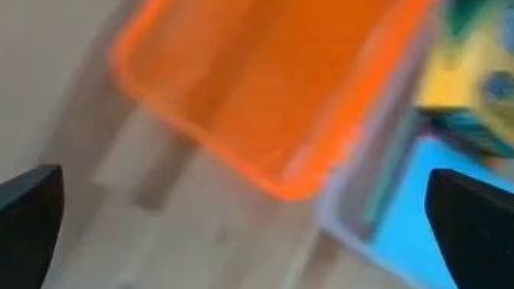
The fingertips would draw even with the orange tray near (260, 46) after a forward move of 8 inches.
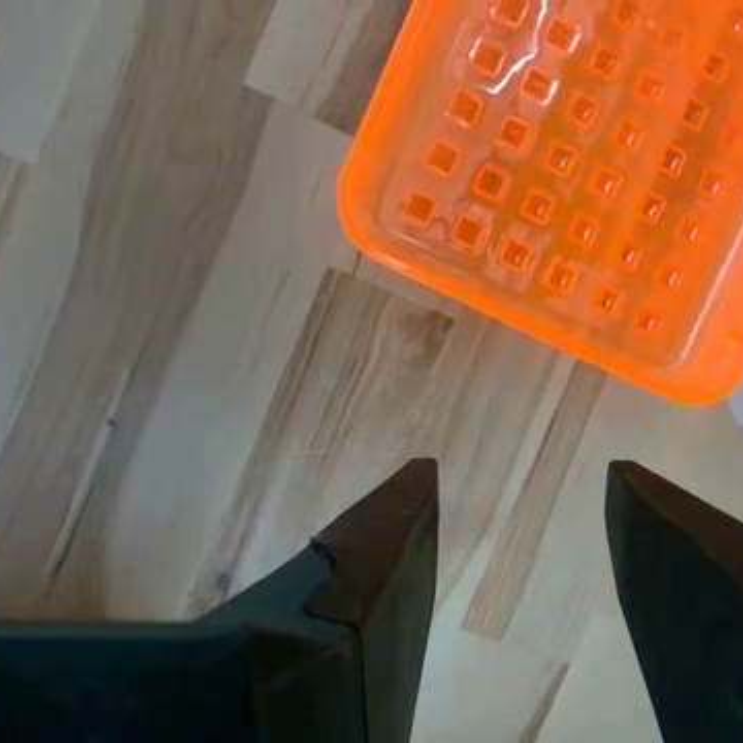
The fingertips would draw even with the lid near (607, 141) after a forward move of 5 inches.
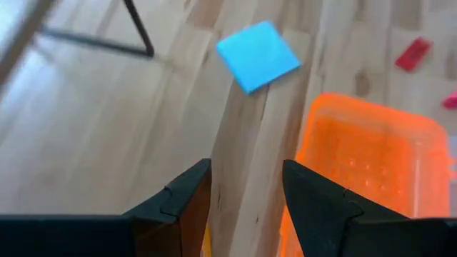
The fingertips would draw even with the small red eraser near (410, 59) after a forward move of 8 inches.
